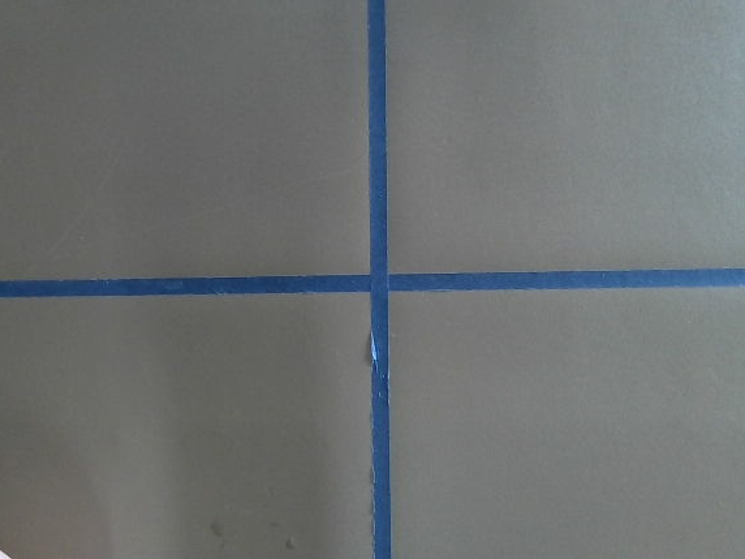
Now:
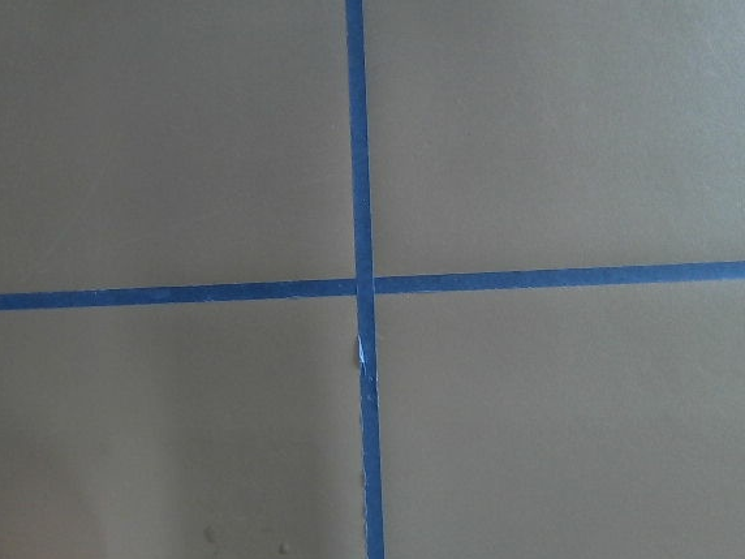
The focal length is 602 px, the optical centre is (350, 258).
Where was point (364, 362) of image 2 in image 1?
[376, 359]
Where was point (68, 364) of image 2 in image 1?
[78, 353]
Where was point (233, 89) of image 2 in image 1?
[251, 79]
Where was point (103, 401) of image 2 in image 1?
[112, 392]
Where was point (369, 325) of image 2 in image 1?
[382, 322]
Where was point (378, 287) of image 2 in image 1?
[392, 284]
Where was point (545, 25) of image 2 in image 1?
[569, 23]
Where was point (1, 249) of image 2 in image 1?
[13, 235]
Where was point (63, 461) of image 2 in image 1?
[71, 451]
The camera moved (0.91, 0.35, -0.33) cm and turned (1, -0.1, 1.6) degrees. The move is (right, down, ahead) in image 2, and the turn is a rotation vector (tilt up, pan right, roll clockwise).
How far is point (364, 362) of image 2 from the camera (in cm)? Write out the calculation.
Same point in image 1: (376, 359)
Lens distortion: small
With the camera's turn undone = (376, 359) rotated by (-1, 0.1, -1.6) degrees = (380, 369)
Parallax in x = 380 - 364 = 16 px
Pixels from centre = 380 - 350 = 30 px
Depth = (focal length * move right - pixels from centre * move ahead) / parallax = (602 * 0.91 - 30 * (-0.33)) / 16 = (547.82 - (-9.9)) / 16 = 557.72 / 16 = 34.9 cm
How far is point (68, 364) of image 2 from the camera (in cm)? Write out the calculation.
Same point in image 1: (78, 353)
Lens distortion: small
With the camera's turn undone = (78, 353) rotated by (-1, 0.1, -1.6) degrees = (81, 371)
Parallax in x = 81 - 68 = 13 px
Pixels from centre = 81 - 350 = -269 px
Depth = (focal length * move right - pixels from centre * move ahead) / parallax = (602 * 0.91 - (-269) * (-0.33)) / 13 = (547.82 - 88.77) / 13 = 459.05 / 13 = 35.3 cm
